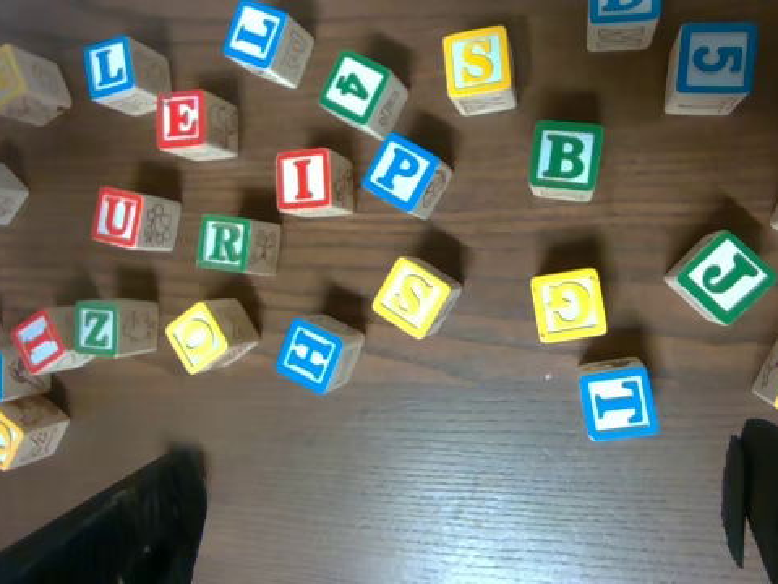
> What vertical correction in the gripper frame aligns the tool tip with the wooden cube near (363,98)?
up: 5 centimetres
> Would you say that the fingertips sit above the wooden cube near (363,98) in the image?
no
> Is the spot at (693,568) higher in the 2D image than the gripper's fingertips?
no
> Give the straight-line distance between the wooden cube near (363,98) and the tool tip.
21 centimetres
